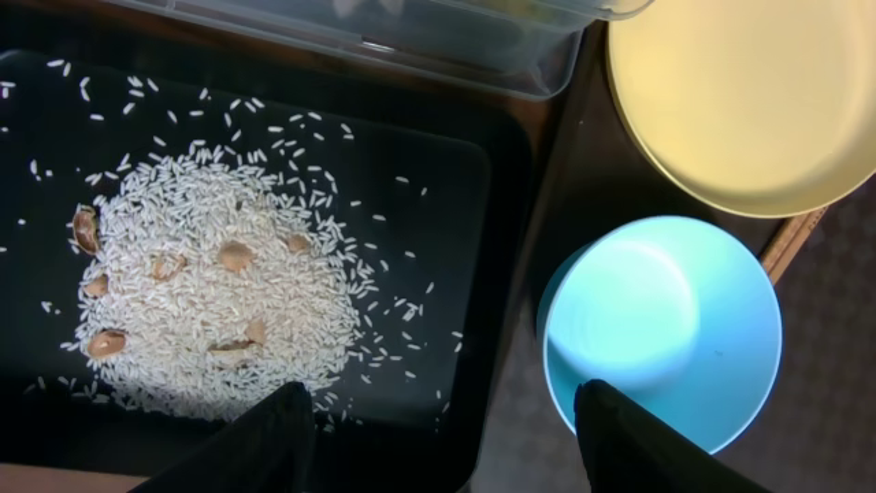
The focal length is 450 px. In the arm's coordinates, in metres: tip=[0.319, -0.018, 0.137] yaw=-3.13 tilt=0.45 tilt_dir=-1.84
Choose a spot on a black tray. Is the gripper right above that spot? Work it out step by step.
Black tray: pixel (452, 144)
Going straight down, the gripper lands at: (403, 302)
Gap right in the picture ≈ 0.026 m
Gap up in the picture ≈ 0.085 m
Picture right, in the arm's axes = (cos(yaw), sin(yaw)) = (cos(-3.13), sin(-3.13)) = (-1.000, -0.012)
Picture up, in the arm's axes = (-sin(yaw), cos(yaw)) = (0.012, -1.000)
Move = gap right × picture right + gap up × picture up = 0.026 × (-1.000, -0.012) + 0.085 × (0.012, -1.000) = (-0.025, -0.085) m
Target = tip + move = (0.319, -0.018) + (-0.025, -0.085) = (0.294, -0.103) m
Length of the move = √((-0.025)² + (-0.085)²) = 0.089 m
Lined up (within 0.02 m)? 0.089 ≥ 0.02, so no
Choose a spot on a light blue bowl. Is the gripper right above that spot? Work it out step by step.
Light blue bowl: pixel (661, 317)
Going straight down, the gripper lands at: (403, 302)
Gap right in the picture ≈ 0.148 m
Gap up in the picture ≈ -0.010 m
Picture right, in the arm's axes = (cos(yaw), sin(yaw)) = (cos(-3.13), sin(-3.13)) = (-1.000, -0.012)
Picture up, in the arm's axes = (-sin(yaw), cos(yaw)) = (0.012, -1.000)
Move = gap right × picture right + gap up × picture up = 0.148 × (-1.000, -0.012) + (-0.010) × (0.012, -1.000) = (-0.148, 0.008) m
Target = tip + move = (0.319, -0.018) + (-0.148, 0.008) = (0.171, -0.010) m
Length of the move = √((-0.148)² + 0.008²) = 0.148 m
Lined up (within 0.02 m)? 0.148 ≥ 0.02, so no
